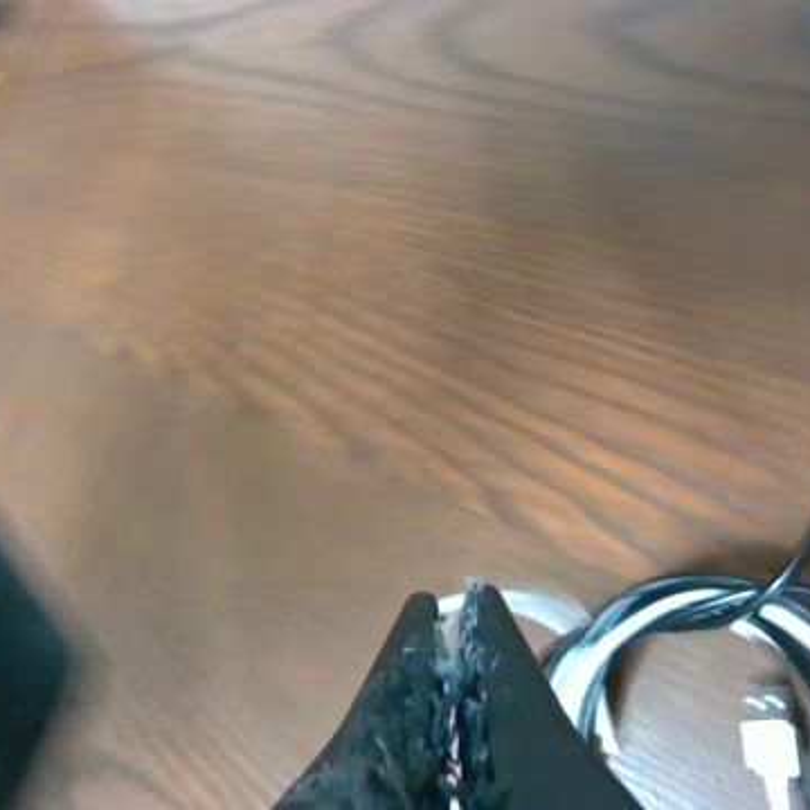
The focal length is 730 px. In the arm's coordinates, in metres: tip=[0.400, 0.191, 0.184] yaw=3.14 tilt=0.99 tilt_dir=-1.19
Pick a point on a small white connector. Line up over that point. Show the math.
Small white connector: at (768, 730)
Going straight down, the gripper lands at: (714, 728)
Gap right in the image ≈ 0.017 m
Gap up in the image ≈ -0.001 m
Image right, in the arm's axes = (cos(yaw), sin(yaw)) = (cos(3.14), sin(3.14)) = (-1.000, 0.002)
Image up, in the arm's axes = (-sin(yaw), cos(yaw)) = (-0.002, -1.000)
Move = gap right × image right + gap up × image up = 0.017 × (-1.000, 0.002) + (-0.001) × (-0.002, -1.000) = (-0.017, 0.001) m
Target = tip + move = (0.400, 0.191) + (-0.017, 0.001) = (0.383, 0.192) m
Distance to move = √((-0.017)² + 0.001²) = 0.017 m
Lined up before the move (within 0.02 m)? 0.017 < 0.02, so yes
